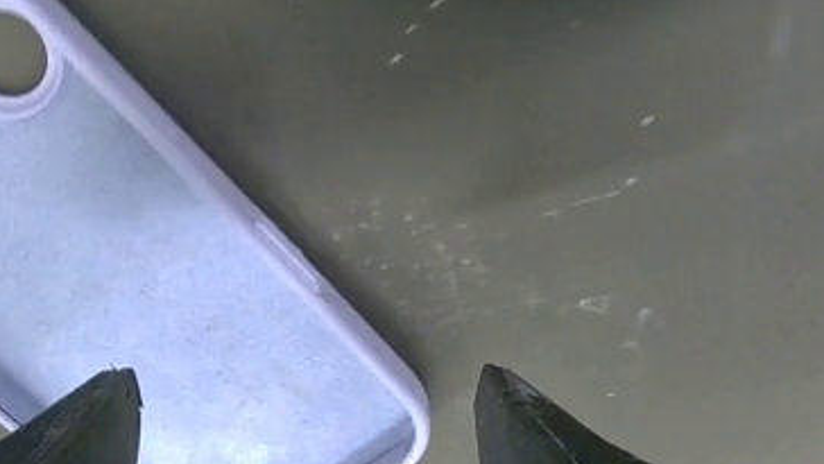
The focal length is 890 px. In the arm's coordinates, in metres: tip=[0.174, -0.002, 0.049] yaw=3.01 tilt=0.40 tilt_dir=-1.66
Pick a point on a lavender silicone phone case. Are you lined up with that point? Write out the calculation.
Lavender silicone phone case: at (41, 236)
Spot straight below the gripper: (306, 289)
Error right in the picture ≈ -0.055 m
Error up in the picture ≈ 0.010 m
Picture right, in the arm's axes = (cos(yaw), sin(yaw)) = (cos(3.01), sin(3.01)) = (-0.991, 0.131)
Picture up, in the arm's axes = (-sin(yaw), cos(yaw)) = (-0.131, -0.991)
Move = error right * picture right + error up * picture up = -0.055 * (-0.991, 0.131) + 0.010 * (-0.131, -0.991) = (0.053, -0.017) m
Target = tip + move = (0.174, -0.002) + (0.053, -0.017) = (0.227, -0.019) m
Distance to move = sqrt(0.053^2 + (-0.017)^2) = 0.056 m
Lined up (within 0.02 m)? 0.056 >= 0.02, so no
